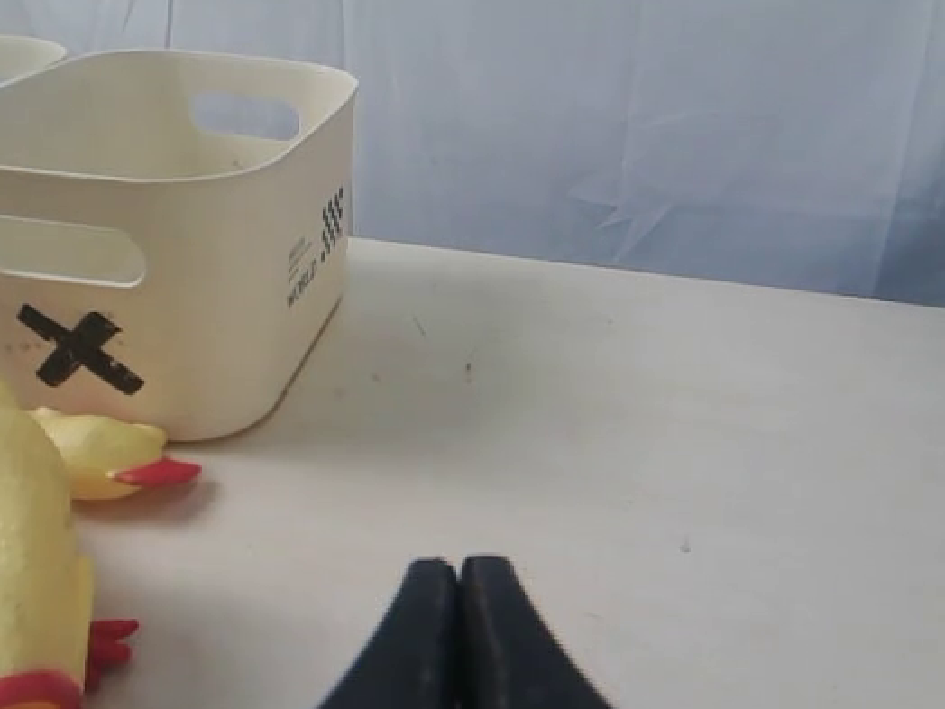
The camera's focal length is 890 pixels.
With respect to the gripper, is the red feet located at (110, 652) located on the left or on the right?

Left.

From this vantage point, how far off is the red feet located at (110, 652)?

33.2 cm.

How big a vertical shift, in the gripper frame, aims the gripper at the red feet located at (110, 652)?

Down 13.7 cm.

